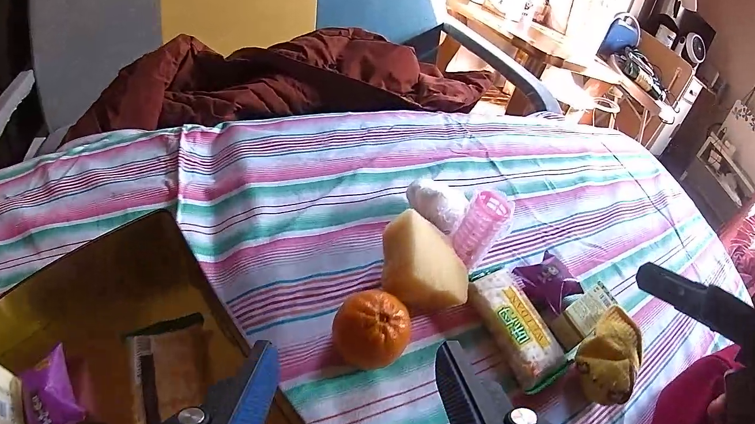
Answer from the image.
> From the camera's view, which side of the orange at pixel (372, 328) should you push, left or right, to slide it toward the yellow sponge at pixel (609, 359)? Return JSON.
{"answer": "left"}
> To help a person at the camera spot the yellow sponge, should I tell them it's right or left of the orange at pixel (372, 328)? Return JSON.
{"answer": "right"}
